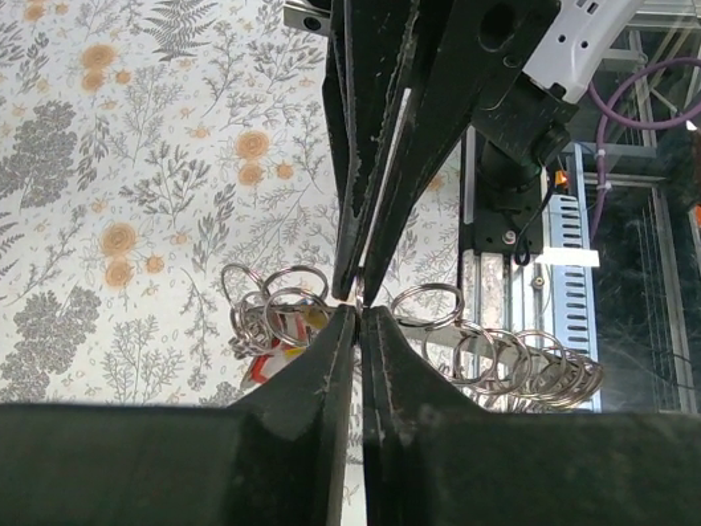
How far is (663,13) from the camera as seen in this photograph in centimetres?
64.2

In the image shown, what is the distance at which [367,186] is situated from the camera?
133mm

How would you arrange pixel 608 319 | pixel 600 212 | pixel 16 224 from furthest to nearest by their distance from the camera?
pixel 16 224
pixel 600 212
pixel 608 319

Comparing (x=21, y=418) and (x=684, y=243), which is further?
(x=684, y=243)

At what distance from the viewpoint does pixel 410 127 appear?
12.4cm

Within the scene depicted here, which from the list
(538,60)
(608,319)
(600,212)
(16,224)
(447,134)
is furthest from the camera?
(16,224)

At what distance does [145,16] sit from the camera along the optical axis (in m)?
0.702

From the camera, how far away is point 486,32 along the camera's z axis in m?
0.113

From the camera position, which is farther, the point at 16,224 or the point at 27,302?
the point at 16,224

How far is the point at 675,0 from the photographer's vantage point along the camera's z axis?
64.9 centimetres

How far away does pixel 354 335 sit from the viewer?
0.133 meters

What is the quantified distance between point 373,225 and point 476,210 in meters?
0.423

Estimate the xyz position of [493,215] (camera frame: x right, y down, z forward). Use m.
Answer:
(0.150, -0.050, 0.534)

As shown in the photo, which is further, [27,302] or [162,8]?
[162,8]

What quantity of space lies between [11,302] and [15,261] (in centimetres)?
4.8

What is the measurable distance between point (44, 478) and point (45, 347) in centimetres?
57.5

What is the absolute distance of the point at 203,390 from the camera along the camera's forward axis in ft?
1.630

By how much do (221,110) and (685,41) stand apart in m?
0.630

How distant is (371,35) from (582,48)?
363 millimetres

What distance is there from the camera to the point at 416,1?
0.111 meters

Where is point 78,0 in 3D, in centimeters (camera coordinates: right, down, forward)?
(-38.4, -37.1, 72.4)

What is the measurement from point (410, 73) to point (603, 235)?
0.493m

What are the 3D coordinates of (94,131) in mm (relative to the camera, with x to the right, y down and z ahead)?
(-311, -160, 629)
